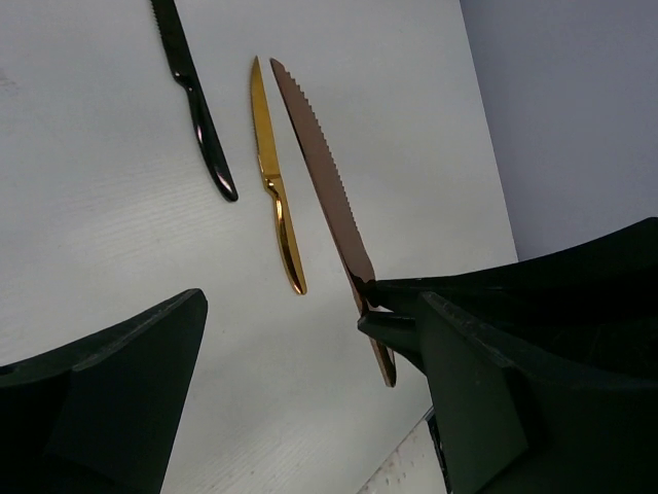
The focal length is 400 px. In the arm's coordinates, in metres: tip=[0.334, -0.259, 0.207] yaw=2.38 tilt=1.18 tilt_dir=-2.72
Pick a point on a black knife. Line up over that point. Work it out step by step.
Black knife: pixel (195, 103)
Spot straight below the gripper: (142, 303)
Gap right in the image ≈ 0.025 m
Gap up in the image ≈ 0.154 m
Image right, in the arm's axes = (cos(yaw), sin(yaw)) = (cos(2.38), sin(2.38)) = (-0.724, 0.690)
Image up, in the arm's axes = (-sin(yaw), cos(yaw)) = (-0.690, -0.724)
Move = gap right * image right + gap up * image up = 0.025 * (-0.724, 0.690) + 0.154 * (-0.690, -0.724) = (-0.124, -0.094) m
New position = tip + move = (0.334, -0.259) + (-0.124, -0.094) = (0.210, -0.353) m
Distance to move = sqrt((-0.124)^2 + (-0.094)^2) = 0.156 m
Lined up before the move (within 0.02 m)? 0.156 >= 0.02, so no
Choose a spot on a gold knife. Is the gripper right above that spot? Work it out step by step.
Gold knife: pixel (272, 175)
Spot straight below the gripper: (142, 303)
Gap right in the image ≈ 0.101 m
Gap up in the image ≈ 0.114 m
Image right, in the arm's axes = (cos(yaw), sin(yaw)) = (cos(2.38), sin(2.38)) = (-0.724, 0.690)
Image up, in the arm's axes = (-sin(yaw), cos(yaw)) = (-0.690, -0.724)
Move = gap right * image right + gap up * image up = 0.101 * (-0.724, 0.690) + 0.114 * (-0.690, -0.724) = (-0.152, -0.013) m
New position = tip + move = (0.334, -0.259) + (-0.152, -0.013) = (0.182, -0.272) m
Distance to move = sqrt((-0.152)^2 + (-0.013)^2) = 0.153 m
Lined up (within 0.02 m)? 0.153 >= 0.02, so no
